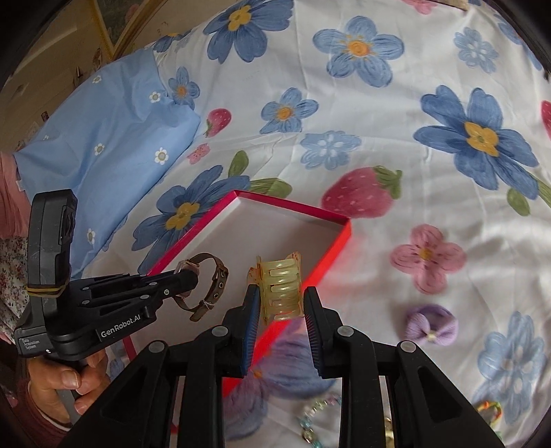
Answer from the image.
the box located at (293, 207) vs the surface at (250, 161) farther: the surface at (250, 161)
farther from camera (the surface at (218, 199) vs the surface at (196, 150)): the surface at (196, 150)
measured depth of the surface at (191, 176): 48.5 centimetres
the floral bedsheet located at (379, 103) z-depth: 33.3 centimetres
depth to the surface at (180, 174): 51.2 centimetres
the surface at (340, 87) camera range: 35.2 centimetres
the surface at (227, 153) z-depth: 47.5 centimetres
